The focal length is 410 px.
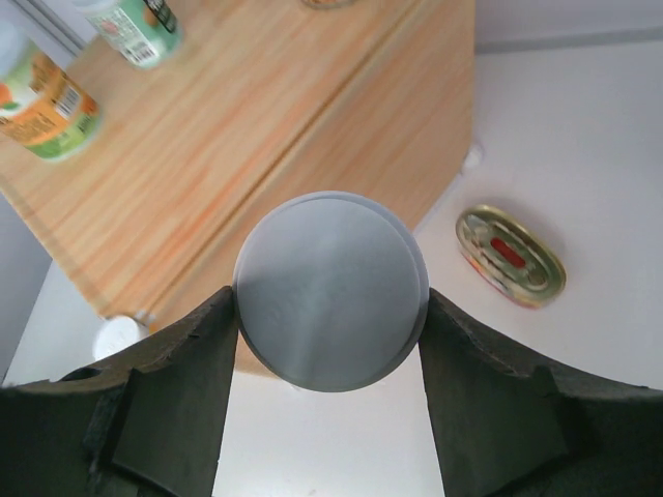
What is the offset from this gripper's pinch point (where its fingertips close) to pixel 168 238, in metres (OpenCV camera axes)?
(-0.117, -0.024, 0.138)

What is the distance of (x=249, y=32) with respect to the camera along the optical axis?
1.187 ft

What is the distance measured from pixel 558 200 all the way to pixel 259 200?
0.427 m

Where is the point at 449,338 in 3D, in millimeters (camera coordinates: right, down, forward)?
(30, 24, 106)

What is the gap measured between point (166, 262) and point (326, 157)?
0.146 meters

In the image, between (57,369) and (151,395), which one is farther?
(57,369)

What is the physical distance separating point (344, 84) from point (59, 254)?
0.256m

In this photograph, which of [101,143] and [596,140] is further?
[596,140]

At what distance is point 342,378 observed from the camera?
0.425 feet

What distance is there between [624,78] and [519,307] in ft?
1.211

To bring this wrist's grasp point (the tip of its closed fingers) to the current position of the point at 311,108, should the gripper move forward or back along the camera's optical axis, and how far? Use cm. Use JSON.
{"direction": "forward", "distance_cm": 14.7}

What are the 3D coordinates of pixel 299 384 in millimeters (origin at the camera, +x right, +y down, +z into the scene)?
(-11, 45, 132)

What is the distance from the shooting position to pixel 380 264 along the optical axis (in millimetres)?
127

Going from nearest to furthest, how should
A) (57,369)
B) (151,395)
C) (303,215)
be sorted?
(151,395)
(303,215)
(57,369)

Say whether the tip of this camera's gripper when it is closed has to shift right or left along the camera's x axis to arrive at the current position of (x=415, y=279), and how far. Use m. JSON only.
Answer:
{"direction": "right", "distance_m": 0.027}

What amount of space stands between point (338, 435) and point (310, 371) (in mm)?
426

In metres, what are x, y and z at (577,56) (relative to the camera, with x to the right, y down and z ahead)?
(0.365, -0.289, 0.603)

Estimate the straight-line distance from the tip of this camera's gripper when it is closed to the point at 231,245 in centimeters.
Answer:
16.6

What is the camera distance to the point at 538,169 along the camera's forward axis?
556 mm

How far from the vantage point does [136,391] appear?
65mm

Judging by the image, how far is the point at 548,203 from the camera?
53.6cm

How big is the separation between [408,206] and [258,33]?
26.2 cm

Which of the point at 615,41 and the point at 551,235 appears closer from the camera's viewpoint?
the point at 551,235

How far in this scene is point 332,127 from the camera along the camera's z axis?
0.311 meters

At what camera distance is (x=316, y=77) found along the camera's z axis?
309 millimetres

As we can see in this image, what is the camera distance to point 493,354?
3.39 inches

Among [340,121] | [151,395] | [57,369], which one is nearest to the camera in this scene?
[151,395]
